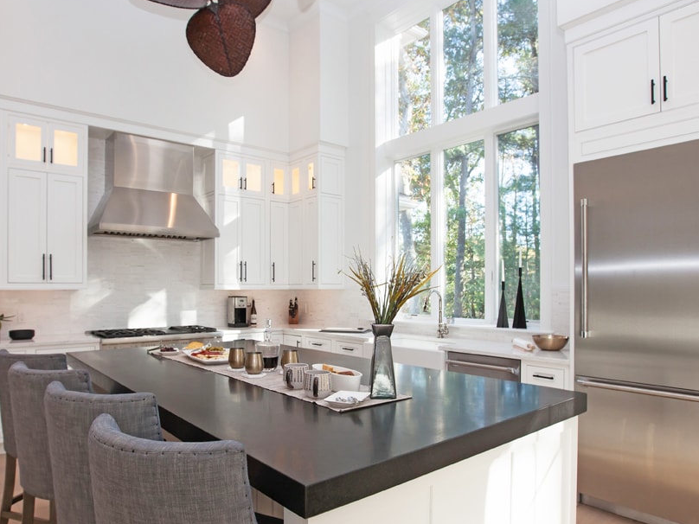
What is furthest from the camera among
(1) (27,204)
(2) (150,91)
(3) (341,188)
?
(3) (341,188)

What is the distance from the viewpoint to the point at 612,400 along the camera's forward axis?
2849mm

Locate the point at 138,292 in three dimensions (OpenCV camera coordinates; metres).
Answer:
(-2.19, 0.32, 4.88)

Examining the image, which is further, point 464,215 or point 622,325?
point 464,215

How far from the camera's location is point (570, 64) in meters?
3.20

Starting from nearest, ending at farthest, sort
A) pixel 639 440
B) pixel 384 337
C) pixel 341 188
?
pixel 384 337 → pixel 639 440 → pixel 341 188

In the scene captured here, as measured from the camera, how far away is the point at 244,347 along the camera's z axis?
2428 mm

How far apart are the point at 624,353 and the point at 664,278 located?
0.45 m

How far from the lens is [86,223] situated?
13.8 ft

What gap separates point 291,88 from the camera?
5750mm

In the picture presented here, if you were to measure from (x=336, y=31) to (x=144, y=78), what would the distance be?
220cm

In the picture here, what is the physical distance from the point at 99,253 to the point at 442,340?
3.39m

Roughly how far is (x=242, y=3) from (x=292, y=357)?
1.81m

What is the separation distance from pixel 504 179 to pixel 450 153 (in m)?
0.70

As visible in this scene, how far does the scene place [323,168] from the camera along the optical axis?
17.7ft

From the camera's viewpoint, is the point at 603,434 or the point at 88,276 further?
the point at 88,276

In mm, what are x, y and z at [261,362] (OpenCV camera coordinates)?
(-398, 455, 2142)

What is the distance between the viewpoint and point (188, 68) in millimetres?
4937

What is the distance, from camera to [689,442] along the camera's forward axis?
8.51 ft

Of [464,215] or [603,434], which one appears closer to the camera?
[603,434]

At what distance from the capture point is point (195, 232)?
4.71 meters

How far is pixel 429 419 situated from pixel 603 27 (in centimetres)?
275

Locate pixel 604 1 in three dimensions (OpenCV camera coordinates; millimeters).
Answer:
(1447, -1487, 3026)
